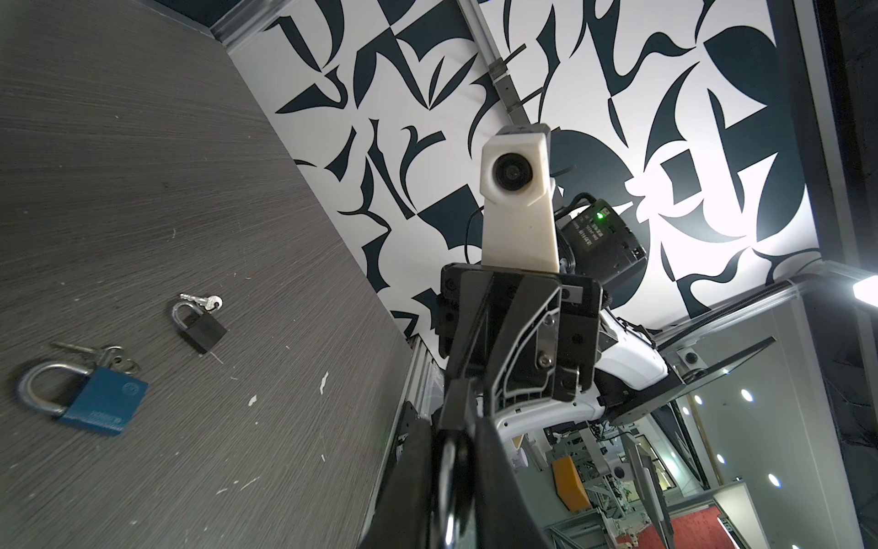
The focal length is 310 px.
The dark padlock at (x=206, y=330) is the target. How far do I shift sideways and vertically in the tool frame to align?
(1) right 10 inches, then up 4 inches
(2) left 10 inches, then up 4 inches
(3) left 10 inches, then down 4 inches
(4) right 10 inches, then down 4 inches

3

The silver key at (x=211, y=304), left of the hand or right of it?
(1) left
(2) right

1

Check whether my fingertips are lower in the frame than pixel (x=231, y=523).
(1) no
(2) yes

1

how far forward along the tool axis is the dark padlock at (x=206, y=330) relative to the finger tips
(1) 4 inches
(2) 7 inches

2

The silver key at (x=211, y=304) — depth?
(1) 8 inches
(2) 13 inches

2

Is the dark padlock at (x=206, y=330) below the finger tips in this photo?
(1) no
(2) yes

1

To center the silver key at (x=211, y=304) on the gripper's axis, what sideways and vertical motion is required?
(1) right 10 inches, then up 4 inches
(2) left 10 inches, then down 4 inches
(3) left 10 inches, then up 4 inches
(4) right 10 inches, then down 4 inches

2

